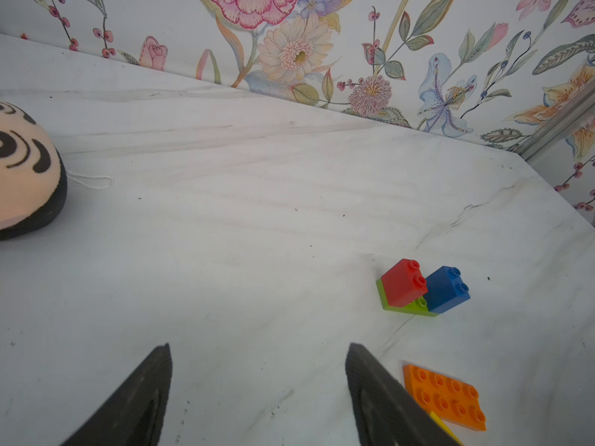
Tell me which is farther from the gripper's fingertips, the red lego brick at [404, 282] or the blue brick at [446, 294]. Answer: The blue brick.
Which direction on screen, down or up, brings the orange brick at [444, 395] to the red lego brick at [404, 282]? Answer: Up.
Which way do we move the lime green brick at [419, 306] to line it up with the gripper, right or left in the photo? Answer: Left.
Please state whether the lime green brick at [419, 306] is down or up from the orange brick at [444, 395] in the image frame. Answer: Up.
State whether the orange brick at [444, 395] appears to the left or right of the gripper in the photo. Answer: Right.
